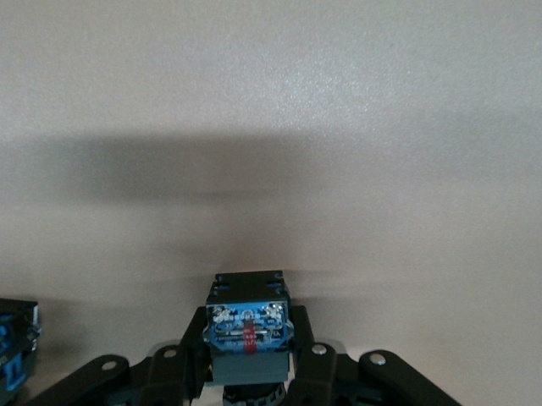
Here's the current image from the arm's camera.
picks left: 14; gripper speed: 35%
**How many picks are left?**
There are 14 picks left.

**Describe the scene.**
A black mechanical assembly with arms and visible screws sits along the bottom of the view, with a blue circuit board in its middle part. Another black and blue part shows at the lower left. Behind them is a plain, pale grey surface with a soft, dark shadow across it.

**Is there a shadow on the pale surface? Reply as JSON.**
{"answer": true}

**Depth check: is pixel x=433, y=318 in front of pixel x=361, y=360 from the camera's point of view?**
no

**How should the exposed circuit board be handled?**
Gently, without touching the electronics.

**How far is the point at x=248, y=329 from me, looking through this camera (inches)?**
5.0 inches

